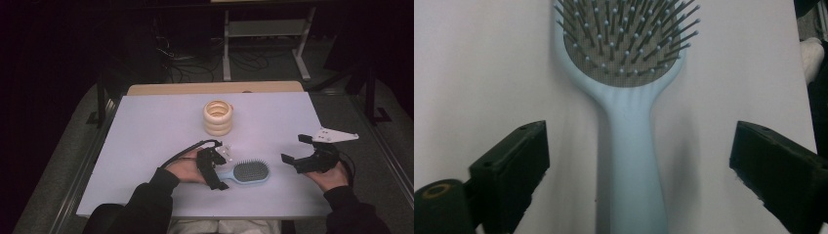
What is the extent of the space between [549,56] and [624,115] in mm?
61

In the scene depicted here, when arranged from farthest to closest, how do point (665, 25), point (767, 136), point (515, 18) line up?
point (515, 18) > point (665, 25) > point (767, 136)

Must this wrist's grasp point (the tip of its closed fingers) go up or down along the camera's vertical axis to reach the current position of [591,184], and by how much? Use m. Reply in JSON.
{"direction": "down", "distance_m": 0.029}

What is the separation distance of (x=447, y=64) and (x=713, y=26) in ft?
0.546

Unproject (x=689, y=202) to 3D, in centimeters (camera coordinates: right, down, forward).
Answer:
(3.8, 4.8, 11.8)

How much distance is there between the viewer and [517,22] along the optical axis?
0.129 meters

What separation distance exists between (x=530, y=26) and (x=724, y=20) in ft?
0.422

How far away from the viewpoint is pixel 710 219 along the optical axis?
0.384ft

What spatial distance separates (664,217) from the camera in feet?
0.330

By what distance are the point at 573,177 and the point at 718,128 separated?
90 millimetres

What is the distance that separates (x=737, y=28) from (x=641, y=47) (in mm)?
90

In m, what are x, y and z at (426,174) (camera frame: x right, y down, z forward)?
(-0.098, 0.029, 0.106)

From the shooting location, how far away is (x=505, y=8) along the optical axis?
0.130 meters

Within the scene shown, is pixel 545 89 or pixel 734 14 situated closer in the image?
pixel 545 89

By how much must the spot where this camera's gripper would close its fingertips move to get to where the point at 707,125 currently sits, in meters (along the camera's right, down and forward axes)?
(0.043, -0.002, 0.015)

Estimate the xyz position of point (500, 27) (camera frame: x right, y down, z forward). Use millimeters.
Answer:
(-73, -54, 128)

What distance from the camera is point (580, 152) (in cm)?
11.7

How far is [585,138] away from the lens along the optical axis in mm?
119

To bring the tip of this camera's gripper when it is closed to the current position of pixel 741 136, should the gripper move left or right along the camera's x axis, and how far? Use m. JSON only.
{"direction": "right", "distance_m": 0.039}

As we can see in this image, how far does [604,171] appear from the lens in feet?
0.382

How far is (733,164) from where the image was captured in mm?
90

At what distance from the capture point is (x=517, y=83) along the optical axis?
0.121 meters

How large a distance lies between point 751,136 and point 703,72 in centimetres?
6.7

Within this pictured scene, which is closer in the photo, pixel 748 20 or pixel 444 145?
pixel 444 145

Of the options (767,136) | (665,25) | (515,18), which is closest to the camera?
(767,136)

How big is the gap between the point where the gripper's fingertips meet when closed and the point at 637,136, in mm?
10
